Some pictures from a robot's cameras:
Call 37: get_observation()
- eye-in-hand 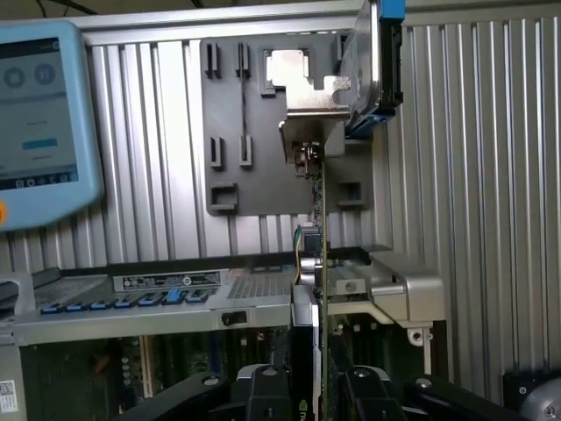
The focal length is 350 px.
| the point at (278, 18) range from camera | 42.8 cm |
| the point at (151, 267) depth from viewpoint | 42.1 cm |
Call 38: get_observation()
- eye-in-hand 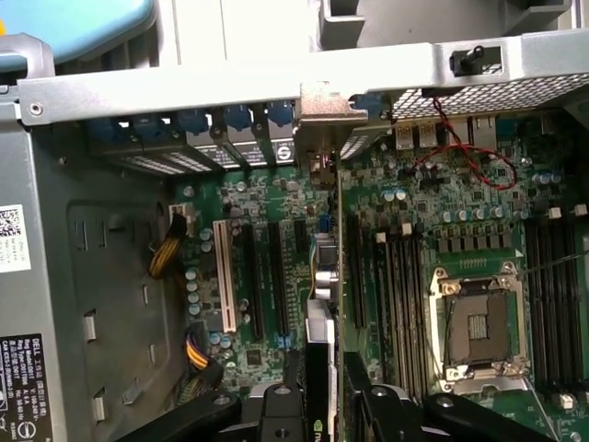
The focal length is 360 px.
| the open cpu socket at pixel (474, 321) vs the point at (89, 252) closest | the point at (89, 252) |
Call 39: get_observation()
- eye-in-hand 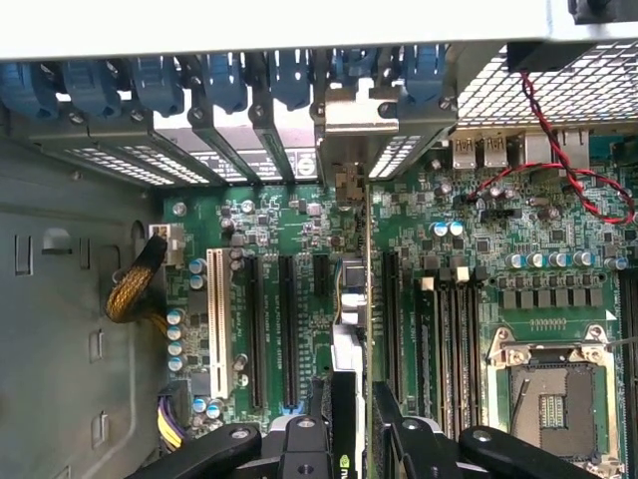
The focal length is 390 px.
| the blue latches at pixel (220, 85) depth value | 11.6 cm |
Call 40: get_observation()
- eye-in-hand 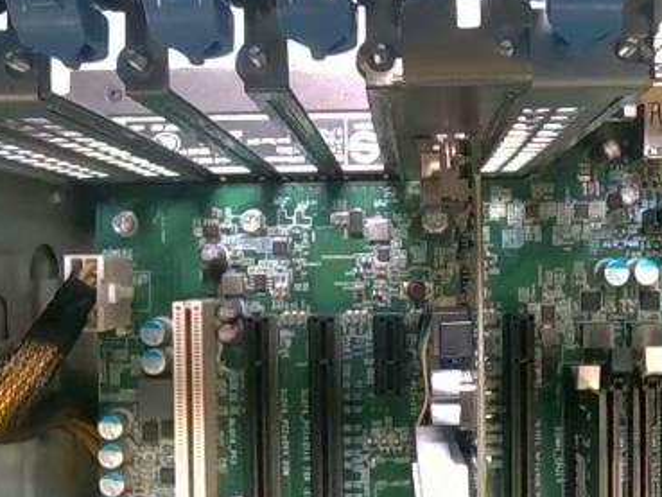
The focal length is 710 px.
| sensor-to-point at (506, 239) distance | 22.2 cm |
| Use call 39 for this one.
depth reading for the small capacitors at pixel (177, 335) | 23.0 cm |
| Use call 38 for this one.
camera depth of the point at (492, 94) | 20.8 cm |
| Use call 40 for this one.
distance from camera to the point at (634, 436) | 21.2 cm |
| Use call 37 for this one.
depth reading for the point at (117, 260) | 43.3 cm |
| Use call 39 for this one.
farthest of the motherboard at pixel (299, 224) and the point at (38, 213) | the motherboard at pixel (299, 224) |
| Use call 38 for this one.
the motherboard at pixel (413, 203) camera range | 28.8 cm |
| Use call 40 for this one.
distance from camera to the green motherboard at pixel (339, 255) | 22.7 cm |
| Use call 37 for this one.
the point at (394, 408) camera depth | 8.0 cm |
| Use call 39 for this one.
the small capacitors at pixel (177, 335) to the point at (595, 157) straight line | 27.2 cm |
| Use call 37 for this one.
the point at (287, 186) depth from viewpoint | 42.9 cm |
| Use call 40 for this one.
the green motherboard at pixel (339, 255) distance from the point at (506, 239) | 5.3 cm |
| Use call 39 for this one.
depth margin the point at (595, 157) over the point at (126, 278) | 6.4 cm |
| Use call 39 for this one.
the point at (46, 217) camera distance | 14.8 cm |
